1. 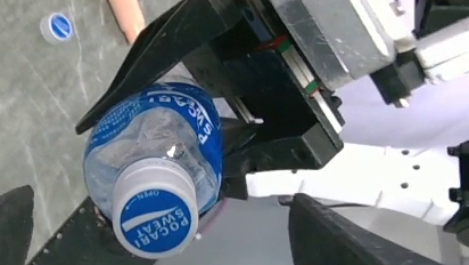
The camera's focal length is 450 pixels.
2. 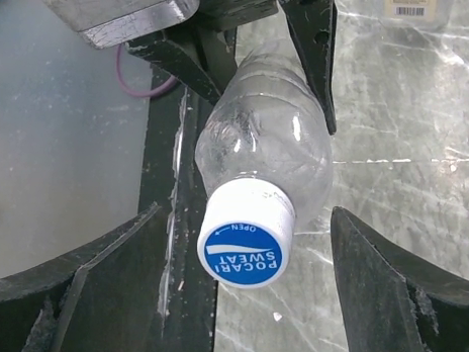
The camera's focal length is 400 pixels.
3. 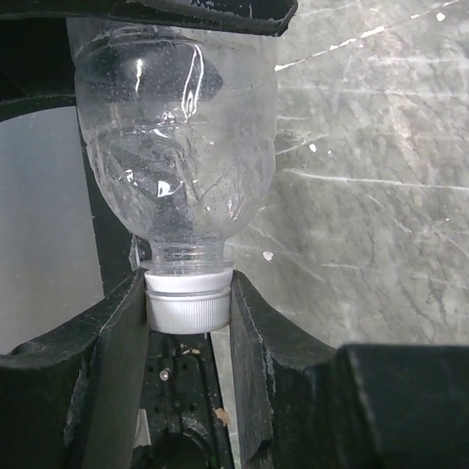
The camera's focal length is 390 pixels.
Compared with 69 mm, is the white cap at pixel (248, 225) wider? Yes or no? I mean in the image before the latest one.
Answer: No.
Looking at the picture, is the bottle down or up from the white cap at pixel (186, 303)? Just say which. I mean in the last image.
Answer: Up.
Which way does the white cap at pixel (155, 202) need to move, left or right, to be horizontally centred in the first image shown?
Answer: Right.
